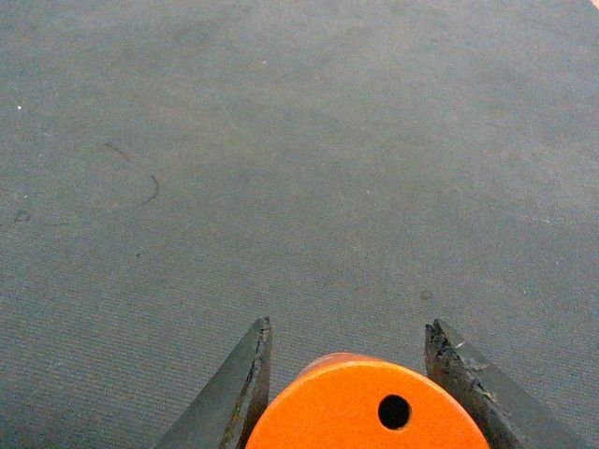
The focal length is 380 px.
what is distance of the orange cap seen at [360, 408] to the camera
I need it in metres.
About 0.064 metres.
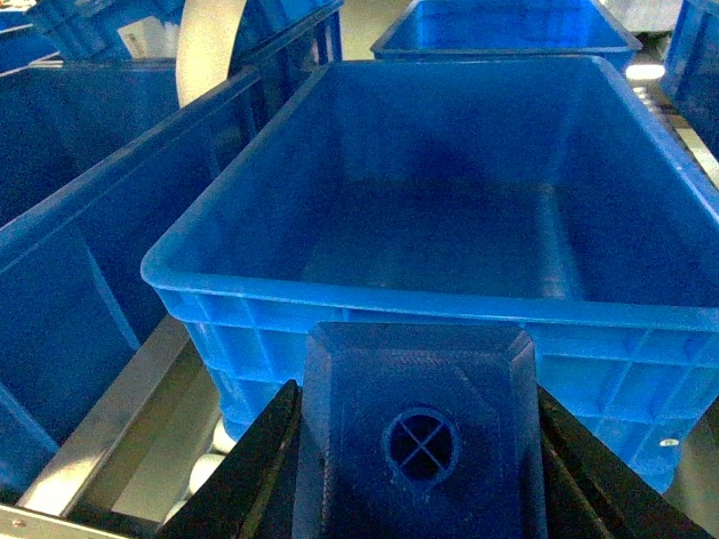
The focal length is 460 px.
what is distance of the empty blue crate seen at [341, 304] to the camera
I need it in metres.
About 0.226 metres.
